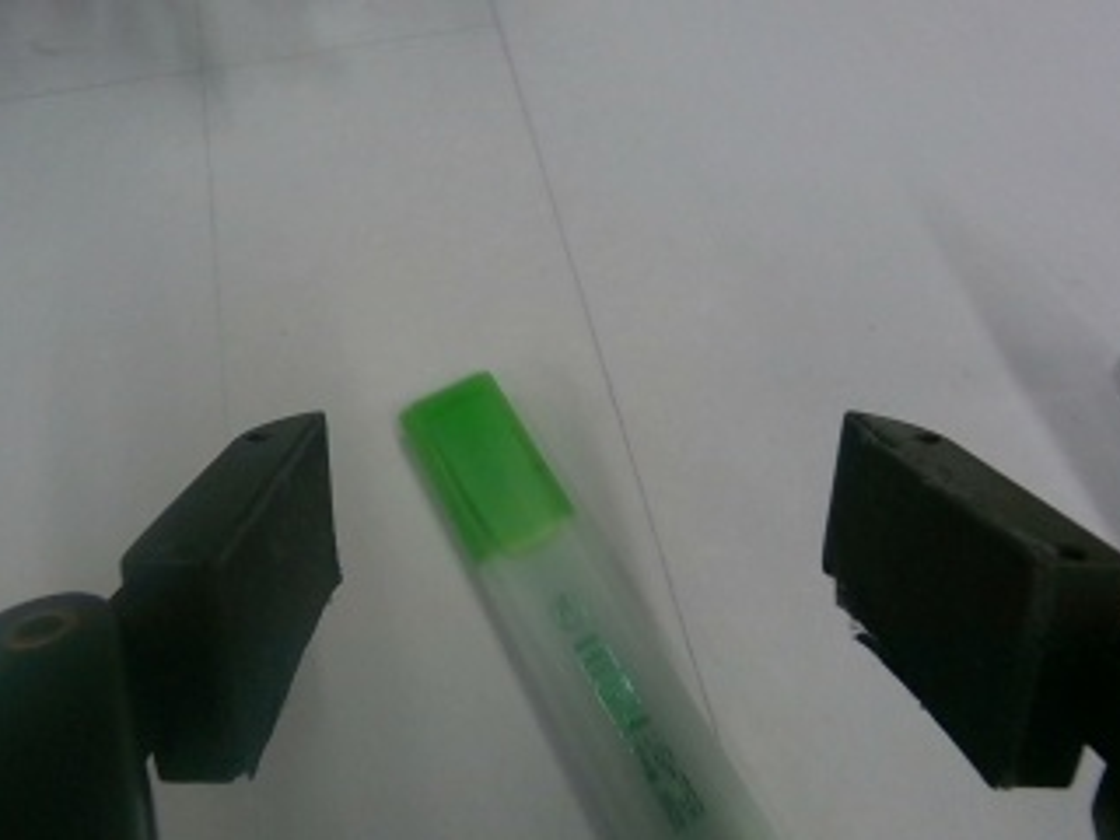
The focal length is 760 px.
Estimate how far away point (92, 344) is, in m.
0.185
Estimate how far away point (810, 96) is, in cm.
22.0
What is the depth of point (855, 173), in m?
0.208
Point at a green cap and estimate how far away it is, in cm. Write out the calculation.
Location: (495, 488)
Endpoints: (445, 390), (530, 547)
Size in pixels = √((530 − 445)² + (547 − 390)²) = 179 px
Physical size ≈ 3.8 cm
Distance = focal length × physical size / size in pixels = 760 × 3.8 / 179 = 16.1 cm
